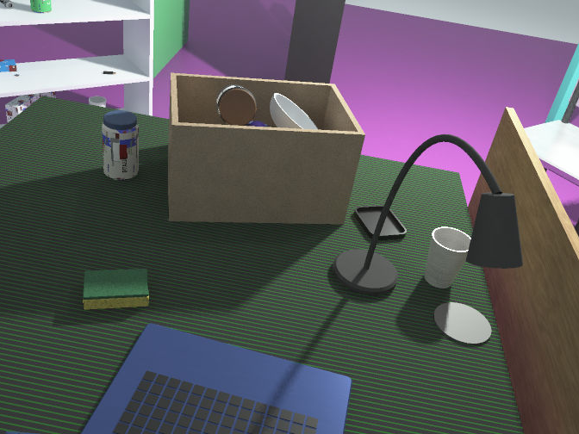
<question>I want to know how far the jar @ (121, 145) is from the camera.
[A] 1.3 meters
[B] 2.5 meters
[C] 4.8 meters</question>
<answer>A</answer>
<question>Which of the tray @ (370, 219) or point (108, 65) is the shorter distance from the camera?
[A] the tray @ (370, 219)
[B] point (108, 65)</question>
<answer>A</answer>
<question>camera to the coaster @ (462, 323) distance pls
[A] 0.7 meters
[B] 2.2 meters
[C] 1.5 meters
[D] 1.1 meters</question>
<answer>D</answer>
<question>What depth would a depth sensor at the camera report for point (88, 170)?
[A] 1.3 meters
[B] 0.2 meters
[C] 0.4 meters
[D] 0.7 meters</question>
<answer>A</answer>
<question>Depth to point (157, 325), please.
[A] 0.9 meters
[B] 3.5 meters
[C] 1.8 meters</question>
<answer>A</answer>
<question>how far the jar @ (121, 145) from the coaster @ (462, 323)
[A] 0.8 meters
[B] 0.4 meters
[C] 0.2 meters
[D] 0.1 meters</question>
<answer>A</answer>
